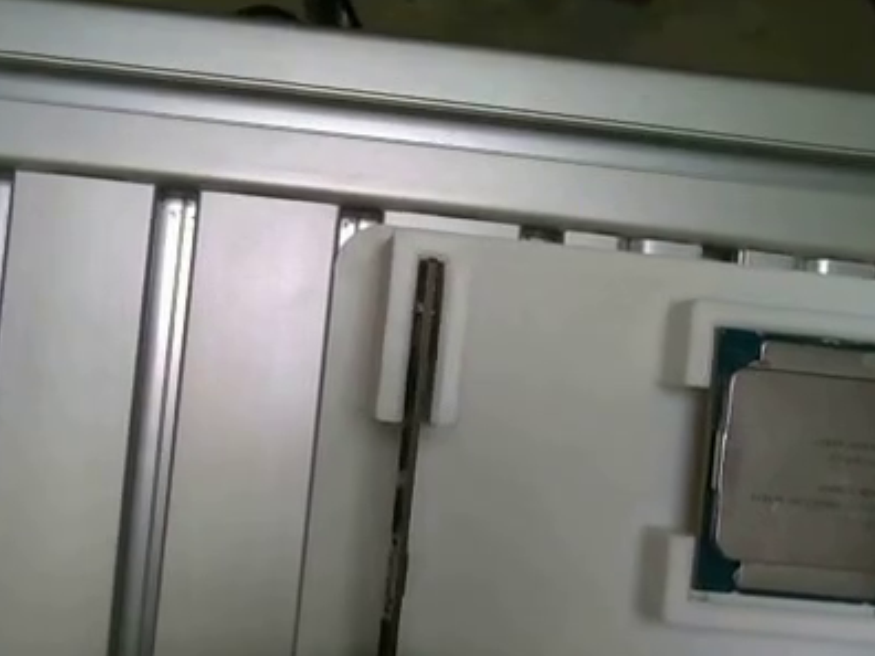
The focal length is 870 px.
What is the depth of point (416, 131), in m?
0.191
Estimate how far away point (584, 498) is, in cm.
18.1
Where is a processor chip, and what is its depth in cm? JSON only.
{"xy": [820, 420], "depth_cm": 17.0}
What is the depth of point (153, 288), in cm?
18.7
